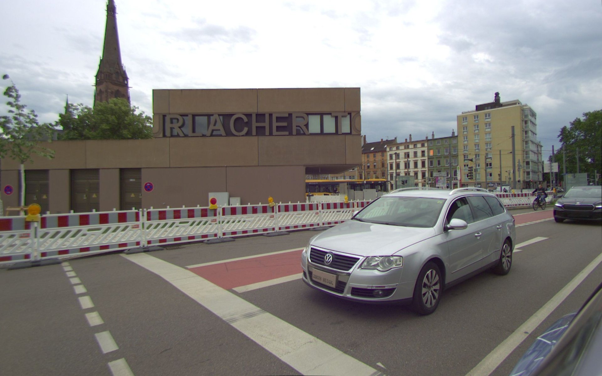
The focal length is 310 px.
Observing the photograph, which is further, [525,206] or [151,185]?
[525,206]

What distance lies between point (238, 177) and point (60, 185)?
35.2 ft

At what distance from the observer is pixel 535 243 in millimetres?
8278

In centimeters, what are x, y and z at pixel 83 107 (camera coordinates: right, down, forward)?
(-4402, -1534, 6410)

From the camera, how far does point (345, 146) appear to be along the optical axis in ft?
63.2

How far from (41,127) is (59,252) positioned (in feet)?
25.2

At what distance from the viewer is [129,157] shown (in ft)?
62.2

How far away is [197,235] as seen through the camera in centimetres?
910

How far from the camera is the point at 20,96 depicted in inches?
479

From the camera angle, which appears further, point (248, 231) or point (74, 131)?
point (74, 131)

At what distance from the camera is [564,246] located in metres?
8.02

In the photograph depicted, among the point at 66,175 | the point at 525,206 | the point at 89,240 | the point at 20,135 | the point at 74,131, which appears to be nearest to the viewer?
the point at 89,240

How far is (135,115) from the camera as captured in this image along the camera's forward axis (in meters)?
64.0

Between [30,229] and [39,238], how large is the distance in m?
4.85

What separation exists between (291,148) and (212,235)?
419 inches

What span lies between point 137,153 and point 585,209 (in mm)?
22688

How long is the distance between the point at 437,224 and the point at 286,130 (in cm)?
1585

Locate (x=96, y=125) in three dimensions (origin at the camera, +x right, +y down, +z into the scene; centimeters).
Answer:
(-4455, -1267, 6924)

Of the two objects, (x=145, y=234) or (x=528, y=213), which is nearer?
(x=145, y=234)

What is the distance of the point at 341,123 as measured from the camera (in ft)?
63.6

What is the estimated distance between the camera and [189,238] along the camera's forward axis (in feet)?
29.3

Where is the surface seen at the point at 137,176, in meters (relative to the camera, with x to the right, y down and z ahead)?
(-9.87, -0.45, 19.21)

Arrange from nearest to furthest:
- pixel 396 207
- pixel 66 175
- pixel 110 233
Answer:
pixel 396 207 < pixel 110 233 < pixel 66 175
